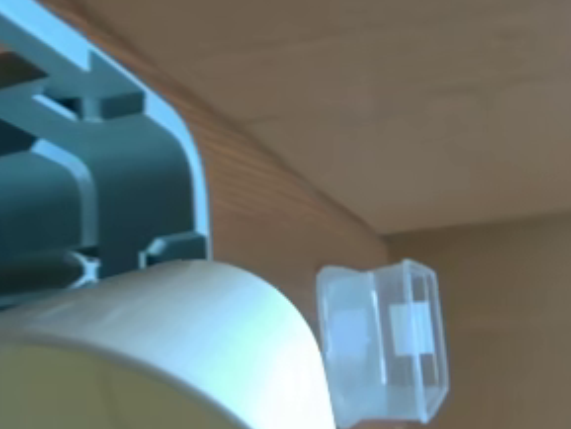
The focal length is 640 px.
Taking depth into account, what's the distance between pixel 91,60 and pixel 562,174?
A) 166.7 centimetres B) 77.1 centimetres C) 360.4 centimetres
B) 77.1 centimetres
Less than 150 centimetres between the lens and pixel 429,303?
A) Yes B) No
A) Yes
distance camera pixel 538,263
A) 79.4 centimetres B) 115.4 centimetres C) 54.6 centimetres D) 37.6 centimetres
B) 115.4 centimetres
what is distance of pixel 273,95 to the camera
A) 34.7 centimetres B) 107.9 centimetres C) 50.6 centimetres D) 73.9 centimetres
C) 50.6 centimetres
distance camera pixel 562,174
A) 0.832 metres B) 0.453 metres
A) 0.832 metres
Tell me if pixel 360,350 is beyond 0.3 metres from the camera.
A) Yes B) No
A) Yes
